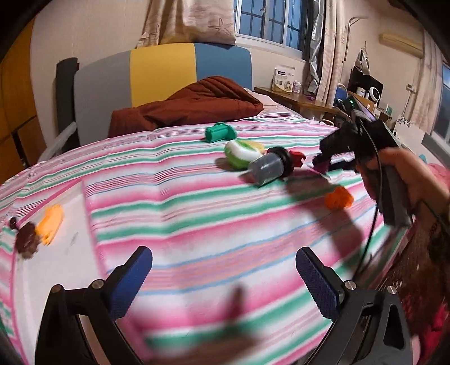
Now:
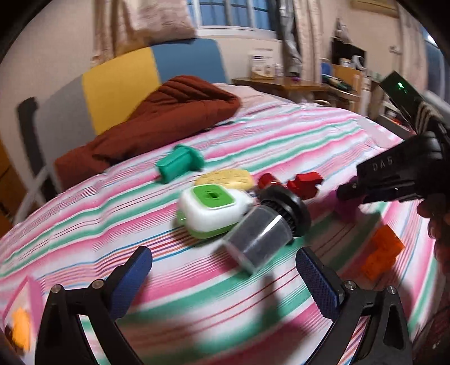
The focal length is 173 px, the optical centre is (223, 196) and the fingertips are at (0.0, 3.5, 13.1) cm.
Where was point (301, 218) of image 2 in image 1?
[289, 163]
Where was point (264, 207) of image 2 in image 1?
[272, 153]
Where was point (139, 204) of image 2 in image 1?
[190, 149]
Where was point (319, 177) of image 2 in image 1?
[303, 154]
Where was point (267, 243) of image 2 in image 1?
[272, 167]
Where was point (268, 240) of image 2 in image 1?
[272, 166]
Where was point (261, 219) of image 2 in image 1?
[270, 158]
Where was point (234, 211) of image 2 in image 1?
[255, 154]
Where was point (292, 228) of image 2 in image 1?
[284, 168]
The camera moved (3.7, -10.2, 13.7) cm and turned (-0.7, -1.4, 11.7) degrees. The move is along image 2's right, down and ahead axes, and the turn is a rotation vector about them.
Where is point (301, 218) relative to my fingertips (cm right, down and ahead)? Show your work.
Match in image 1: (289, 163)
Lens distortion: too large to triangulate
Estimated depth ≈ 13.5 cm
Right of the camera ≈ 6.6 cm
Down from the camera ≈ 1.8 cm
From the fingertips = (right, down, depth) - fingertips = (6.6, 1.8, 13.5) - (0.0, 3.5, 13.1) = (6.6, -1.7, 0.4) cm
If I closed now, would that point be between the fingertips? no
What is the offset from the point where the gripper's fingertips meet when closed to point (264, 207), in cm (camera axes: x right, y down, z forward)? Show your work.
Match in image 1: (272, 153)
Lens distortion: small
Corrected for the turn = (272, 153) rotated by (0.7, 1.4, -11.7) degrees = (267, 141)
Disparity in y = 141 - 207 = -66 px
Pixels from centre = 141 - 196 = -55 px
Depth = (focal length × move down - pixels from centre × move ahead) / disparity = (173 × (-10.2) - (-55) × 13.7) / (-66) = (-1764.6 - (-753.5)) / (-66) = -1011.1 / (-66) = 15.3 cm
Right of the camera = (x - centre x) × depth / focal length = (264 - 223) × 15.3 / 173 = 3.6 cm
Down from the camera = (y - centre y) × depth / focal length = (207 - 196) × 15.3 / 173 = 1.0 cm
From the fingertips = (right, down, depth) - fingertips = (3.6, 1.0, 15.3) - (0.0, 3.5, 13.1) = (3.6, -2.5, 2.2) cm
If I closed now, would that point be between the fingertips? no
